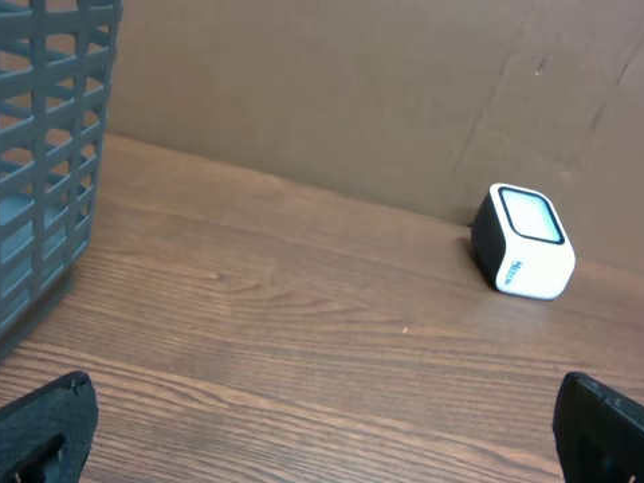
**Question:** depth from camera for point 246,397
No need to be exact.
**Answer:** 29 cm

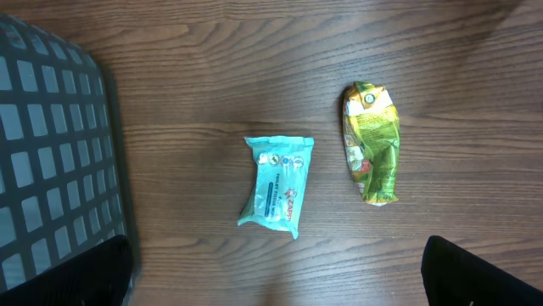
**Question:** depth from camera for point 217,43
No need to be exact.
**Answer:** 34 cm

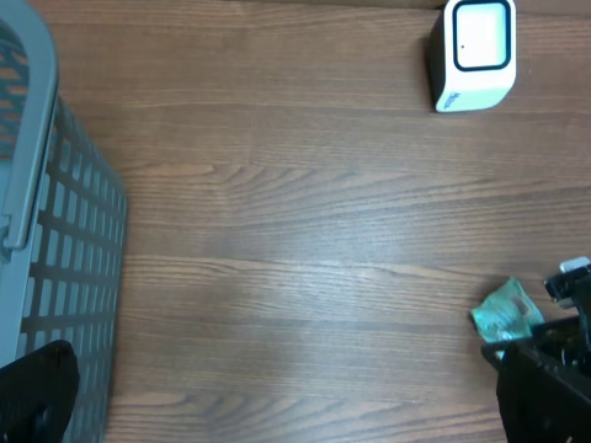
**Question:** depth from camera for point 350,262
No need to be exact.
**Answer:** 50 cm

